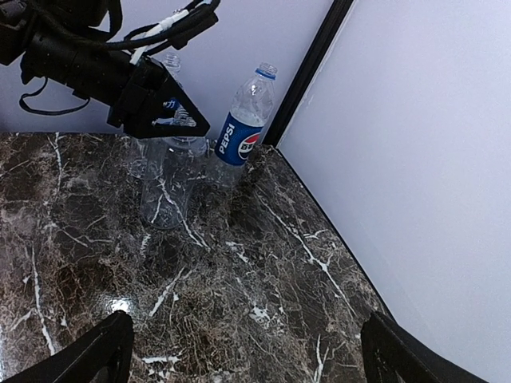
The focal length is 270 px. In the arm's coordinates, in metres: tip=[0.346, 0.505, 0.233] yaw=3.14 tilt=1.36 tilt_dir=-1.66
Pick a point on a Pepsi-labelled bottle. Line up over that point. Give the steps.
Pepsi-labelled bottle: pixel (254, 99)
Spot straight below the gripper: below the image
Offset right in the image ≈ 0.019 m
Offset up in the image ≈ 0.342 m
Image right, in the arm's axes = (cos(yaw), sin(yaw)) = (cos(3.14), sin(3.14)) = (-1.000, 0.002)
Image up, in the arm's axes = (-sin(yaw), cos(yaw)) = (-0.002, -1.000)
Move = offset right × image right + offset up × image up = 0.019 × (-1.000, 0.002) + 0.342 × (-0.002, -1.000) = (-0.020, -0.342) m
New position = tip + move = (0.346, 0.505) + (-0.020, -0.342) = (0.326, 0.163) m
Distance to move = √((-0.020)² + (-0.342)²) = 0.343 m
Lined up already (within 0.02 m)? 0.343 ≥ 0.02, so no
